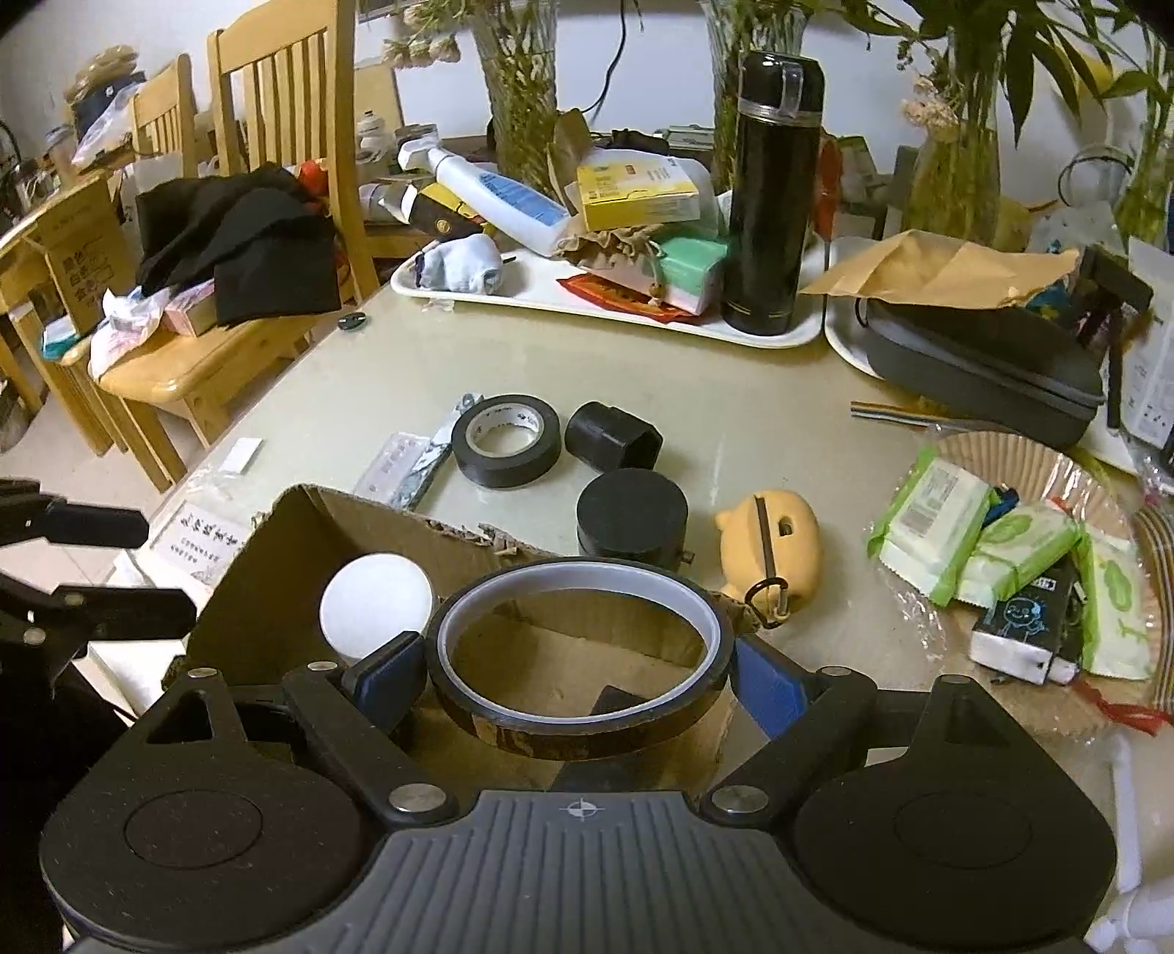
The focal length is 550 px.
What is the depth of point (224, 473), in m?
0.377
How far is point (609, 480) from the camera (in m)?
0.290
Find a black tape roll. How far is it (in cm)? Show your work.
Pixel: (499, 472)
Endpoints: (452, 448), (559, 435)
Apparent span = √((559 - 452)² + (448 - 435)²) = 108 px
Real span ≈ 7.0 cm
Depth = focal length × real span / apparent span = 550 × 7.0 / 108 = 35.6 cm
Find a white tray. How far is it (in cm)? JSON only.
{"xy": [532, 276], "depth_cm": 51.4}
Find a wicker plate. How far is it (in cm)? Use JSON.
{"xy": [1017, 461], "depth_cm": 30.2}
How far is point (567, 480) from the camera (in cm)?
34.8
